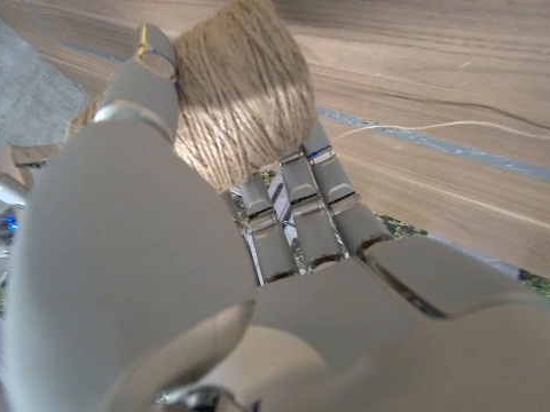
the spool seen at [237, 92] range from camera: 102 millimetres.
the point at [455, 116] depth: 284 millimetres.
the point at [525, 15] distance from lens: 193 millimetres.
